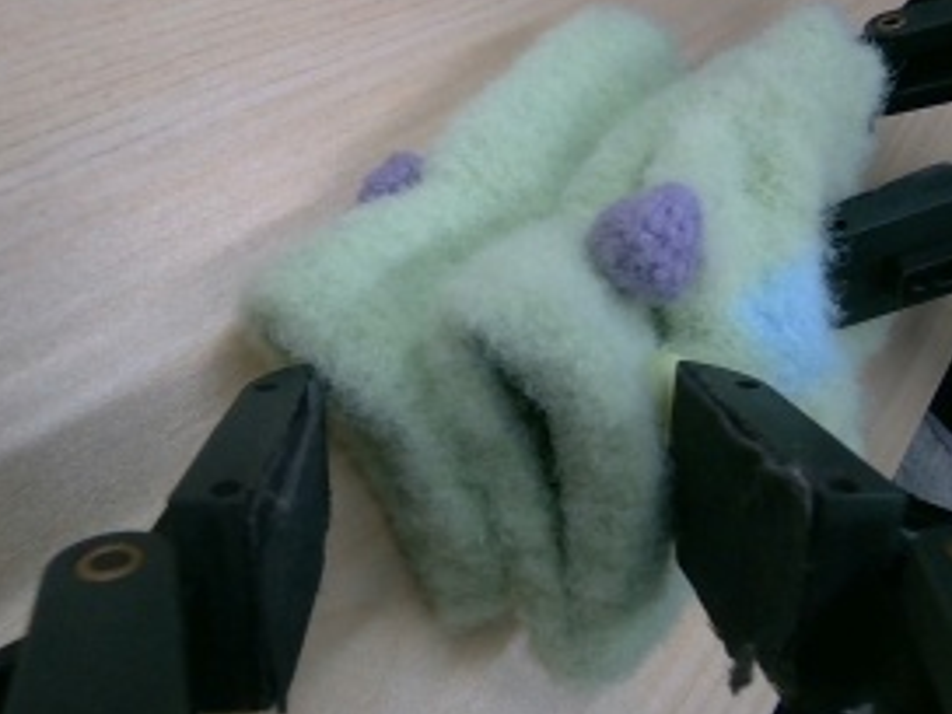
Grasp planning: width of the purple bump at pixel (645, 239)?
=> 1.5 cm
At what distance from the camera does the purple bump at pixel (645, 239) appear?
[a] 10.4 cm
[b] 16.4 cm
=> a
